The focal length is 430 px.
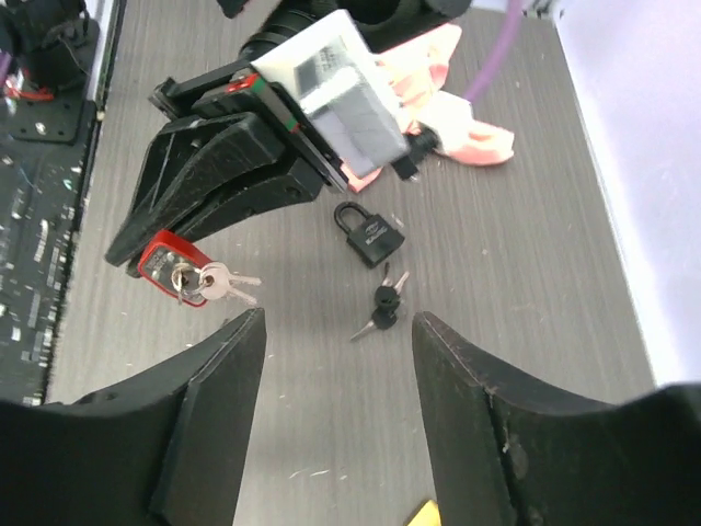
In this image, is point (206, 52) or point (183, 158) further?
point (206, 52)

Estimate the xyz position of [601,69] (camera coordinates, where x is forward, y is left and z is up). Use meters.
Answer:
(0.680, -0.411, 0.317)

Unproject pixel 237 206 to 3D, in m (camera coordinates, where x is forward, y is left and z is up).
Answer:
(0.224, 0.056, 0.032)

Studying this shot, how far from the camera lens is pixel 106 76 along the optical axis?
1.835 feet

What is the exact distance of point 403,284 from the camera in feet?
1.742

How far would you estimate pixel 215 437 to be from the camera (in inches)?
3.62

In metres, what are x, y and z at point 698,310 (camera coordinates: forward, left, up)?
(0.523, -0.435, -0.053)

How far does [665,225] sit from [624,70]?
24.9 centimetres

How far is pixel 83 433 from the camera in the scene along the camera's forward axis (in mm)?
47

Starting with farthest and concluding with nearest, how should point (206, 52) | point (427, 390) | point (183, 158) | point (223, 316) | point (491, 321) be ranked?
point (206, 52), point (491, 321), point (223, 316), point (183, 158), point (427, 390)

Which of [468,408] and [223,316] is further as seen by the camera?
[223,316]

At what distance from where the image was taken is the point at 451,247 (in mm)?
564

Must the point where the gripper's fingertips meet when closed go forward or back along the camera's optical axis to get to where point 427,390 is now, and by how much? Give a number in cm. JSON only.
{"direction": "back", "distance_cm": 2.8}

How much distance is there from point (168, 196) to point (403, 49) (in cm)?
47.4

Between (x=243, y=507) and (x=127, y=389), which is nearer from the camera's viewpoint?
(x=127, y=389)

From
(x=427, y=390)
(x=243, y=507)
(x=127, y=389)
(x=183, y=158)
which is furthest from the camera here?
(x=243, y=507)

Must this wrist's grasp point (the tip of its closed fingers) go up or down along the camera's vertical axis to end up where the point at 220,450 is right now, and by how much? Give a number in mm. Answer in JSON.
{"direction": "down", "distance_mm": 24}

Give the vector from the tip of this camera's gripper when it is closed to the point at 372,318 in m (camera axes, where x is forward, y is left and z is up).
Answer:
(0.355, -0.035, -0.041)

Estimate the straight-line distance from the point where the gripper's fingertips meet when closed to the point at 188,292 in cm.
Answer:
7.7

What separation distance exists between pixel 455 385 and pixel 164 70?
2.060 ft

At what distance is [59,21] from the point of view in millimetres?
459

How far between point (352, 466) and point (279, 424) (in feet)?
0.286

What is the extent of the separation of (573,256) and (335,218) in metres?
0.338

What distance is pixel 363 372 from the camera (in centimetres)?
48.4

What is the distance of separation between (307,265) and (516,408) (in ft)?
1.502

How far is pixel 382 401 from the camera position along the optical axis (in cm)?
47.6

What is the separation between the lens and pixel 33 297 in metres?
0.447
